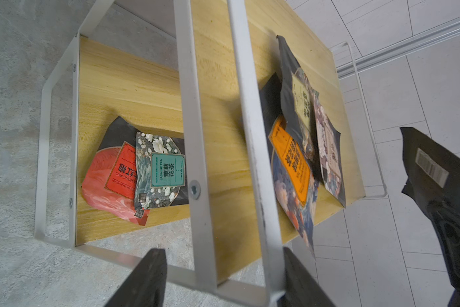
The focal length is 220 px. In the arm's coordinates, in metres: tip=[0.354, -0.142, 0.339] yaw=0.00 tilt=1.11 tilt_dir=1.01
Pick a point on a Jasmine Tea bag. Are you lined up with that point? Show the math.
Jasmine Tea bag: pixel (166, 171)
Where the gripper would land if lowered vertically: (220, 254)
Error right in the image ≈ 0.067 m, after correcting for the viewing angle (in raw pixels, the point is left of the landing spot)
Error up in the image ≈ 0.066 m
Image right, in the arm's axes = (cos(yaw), sin(yaw)) = (cos(0.00), sin(0.00)) = (1.000, 0.000)
Image up, in the arm's axes = (-sin(yaw), cos(yaw)) = (0.000, 1.000)
Move = error right * image right + error up * image up = 0.067 * (1.000, 0.000) + 0.066 * (0.000, 1.000) = (0.067, 0.066) m
Goal = tip + move = (0.354, -0.142) + (0.067, 0.066) = (0.421, -0.076) m
Distance to move = sqrt(0.067^2 + 0.066^2) = 0.094 m
Lined up (within 0.02 m)? 0.094 >= 0.02, so no
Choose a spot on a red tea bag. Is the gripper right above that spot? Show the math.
Red tea bag: pixel (108, 182)
Where the gripper would land if lowered vertically: (220, 254)
Error right in the image ≈ 0.006 m, after correcting for the viewing angle (in raw pixels, the point is left of the landing spot)
Error up in the image ≈ 0.049 m
Image right, in the arm's axes = (cos(yaw), sin(yaw)) = (cos(0.00), sin(0.00)) = (1.000, 0.000)
Image up, in the arm's axes = (-sin(yaw), cos(yaw)) = (0.000, 1.000)
Move = error right * image right + error up * image up = 0.006 * (1.000, 0.000) + 0.049 * (0.000, 1.000) = (0.006, 0.049) m
Goal = tip + move = (0.354, -0.142) + (0.006, 0.049) = (0.360, -0.093) m
Distance to move = sqrt(0.006^2 + 0.049^2) = 0.049 m
Lined up (within 0.02 m)? 0.049 >= 0.02, so no
